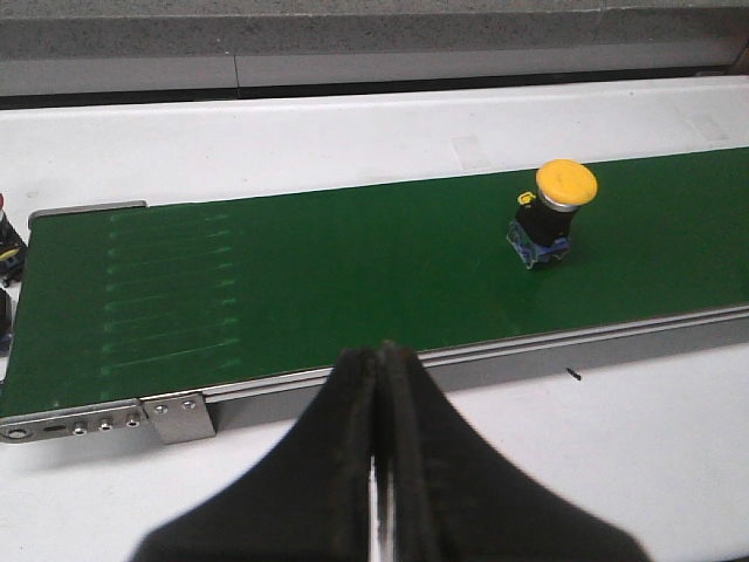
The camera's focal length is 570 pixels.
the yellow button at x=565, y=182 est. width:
37 millimeters
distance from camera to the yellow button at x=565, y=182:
365 millimeters
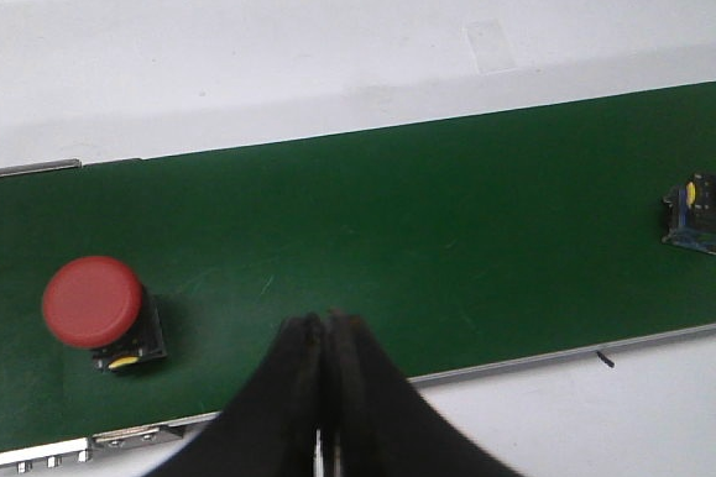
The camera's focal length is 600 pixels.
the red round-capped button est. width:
40 millimeters
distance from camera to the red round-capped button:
261 millimeters
